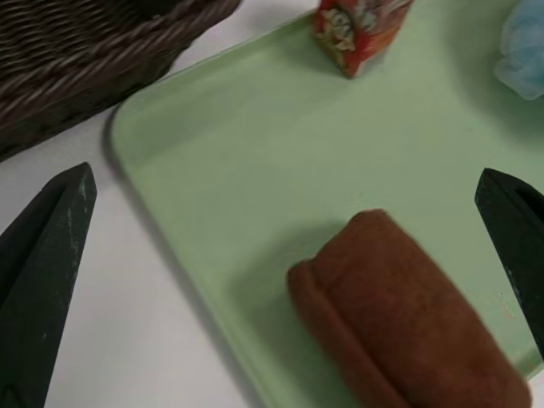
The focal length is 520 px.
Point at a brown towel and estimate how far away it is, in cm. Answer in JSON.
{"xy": [413, 342], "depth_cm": 23.8}
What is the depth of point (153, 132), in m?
0.334
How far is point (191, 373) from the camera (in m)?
0.285
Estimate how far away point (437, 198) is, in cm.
33.4
